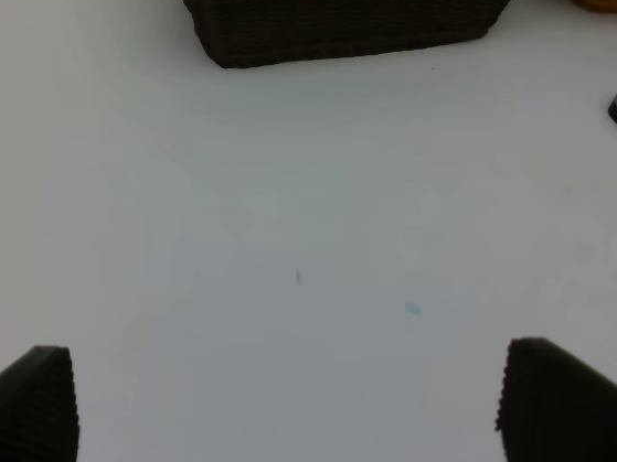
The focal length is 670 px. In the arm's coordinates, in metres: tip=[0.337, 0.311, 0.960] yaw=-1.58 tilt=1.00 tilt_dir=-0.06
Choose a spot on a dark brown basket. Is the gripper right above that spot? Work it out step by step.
Dark brown basket: pixel (352, 11)
Going straight down, the gripper lands: below the image
Gap right in the image ≈ 0.080 m
Gap up in the image ≈ 0.358 m
Image right, in the arm's axes = (cos(yaw), sin(yaw)) = (cos(-1.58), sin(-1.58)) = (-0.009, -1.000)
Image up, in the arm's axes = (-sin(yaw), cos(yaw)) = (1.000, -0.009)
Move = gap right * image right + gap up * image up = 0.080 * (-0.009, -1.000) + 0.358 * (1.000, -0.009) = (0.357, -0.083) m
Target = tip + move = (0.337, 0.311) + (0.357, -0.083) = (0.694, 0.228) m
Length of the move = sqrt(0.357^2 + (-0.083)^2) = 0.367 m
Lined up (within 0.02 m)? 0.367 >= 0.02, so no
